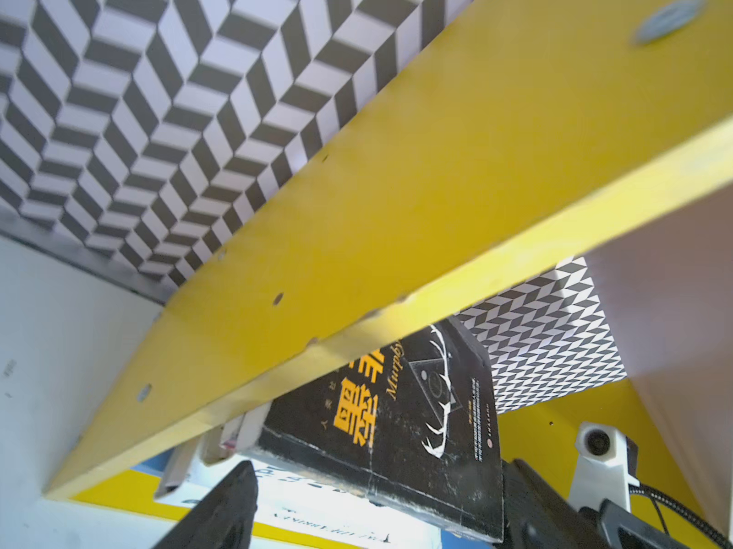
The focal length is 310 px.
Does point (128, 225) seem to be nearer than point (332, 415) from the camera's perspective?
No

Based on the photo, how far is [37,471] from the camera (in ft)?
0.758

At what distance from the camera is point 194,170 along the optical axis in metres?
0.293

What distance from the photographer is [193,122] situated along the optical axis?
26.5cm

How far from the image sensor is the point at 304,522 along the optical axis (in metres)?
0.209

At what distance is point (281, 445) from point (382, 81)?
25.0 centimetres

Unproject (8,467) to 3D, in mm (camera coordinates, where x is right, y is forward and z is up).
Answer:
(-271, 221, -136)

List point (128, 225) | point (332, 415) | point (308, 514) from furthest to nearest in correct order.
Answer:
point (128, 225) > point (308, 514) > point (332, 415)

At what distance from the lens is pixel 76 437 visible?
25.8 cm

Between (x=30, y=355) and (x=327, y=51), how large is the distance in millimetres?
345

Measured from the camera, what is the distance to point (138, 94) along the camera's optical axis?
246 mm

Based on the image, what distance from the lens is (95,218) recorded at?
320 millimetres

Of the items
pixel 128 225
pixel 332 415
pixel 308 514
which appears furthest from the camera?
pixel 128 225

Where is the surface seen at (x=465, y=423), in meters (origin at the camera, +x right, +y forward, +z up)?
(0.079, 0.241, -0.112)

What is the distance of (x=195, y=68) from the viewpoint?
0.238 meters

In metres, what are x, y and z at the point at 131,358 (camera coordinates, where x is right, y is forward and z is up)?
(-0.250, 0.319, -0.085)

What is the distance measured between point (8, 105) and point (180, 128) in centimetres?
11.8

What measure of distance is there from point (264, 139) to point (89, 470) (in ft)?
0.856

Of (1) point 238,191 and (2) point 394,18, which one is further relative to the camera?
(1) point 238,191

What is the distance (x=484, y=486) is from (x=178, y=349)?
24.1 cm

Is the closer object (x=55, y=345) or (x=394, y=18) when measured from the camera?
(x=394, y=18)

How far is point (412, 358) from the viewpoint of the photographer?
8.47 inches

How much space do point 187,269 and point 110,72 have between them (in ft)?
0.659
